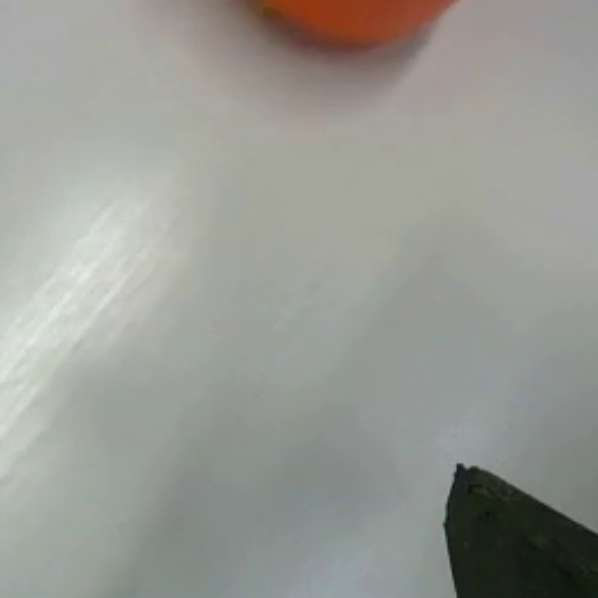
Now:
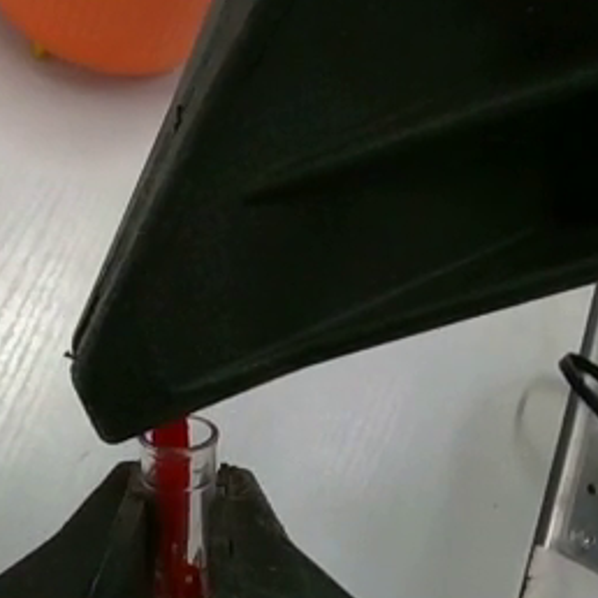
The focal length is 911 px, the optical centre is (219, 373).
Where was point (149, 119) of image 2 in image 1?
[358, 86]
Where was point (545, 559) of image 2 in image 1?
out of view
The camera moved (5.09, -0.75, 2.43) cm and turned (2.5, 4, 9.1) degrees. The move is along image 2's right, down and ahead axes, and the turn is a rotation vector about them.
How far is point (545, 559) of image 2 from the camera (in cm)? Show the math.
Same point in image 1: out of view, so can't triangulate
Depth by eye ≈ 47.2 cm
